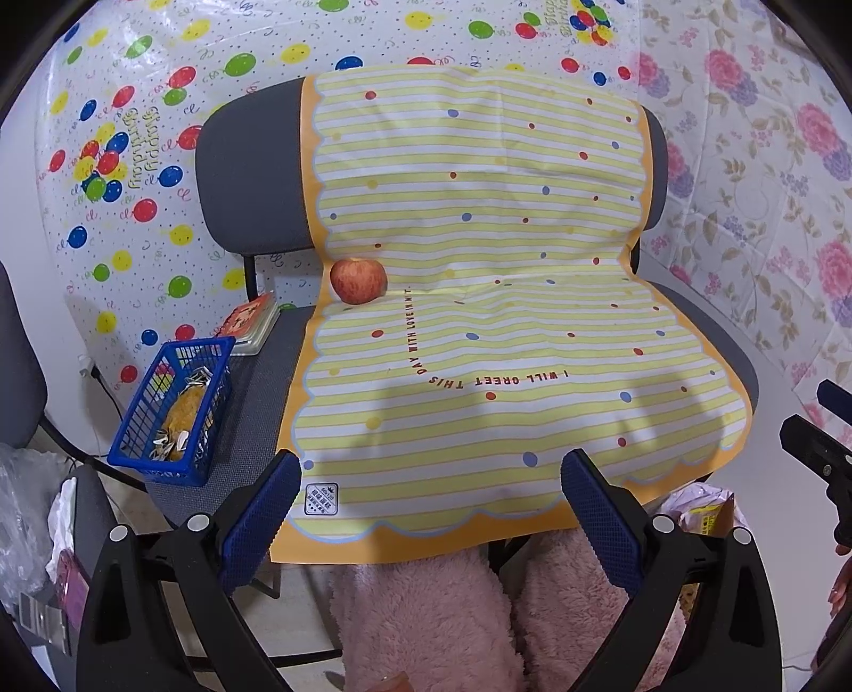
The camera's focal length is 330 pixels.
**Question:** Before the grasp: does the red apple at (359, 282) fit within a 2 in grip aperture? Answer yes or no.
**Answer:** No.

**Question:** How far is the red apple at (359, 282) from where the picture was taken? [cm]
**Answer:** Around 43.9 cm.

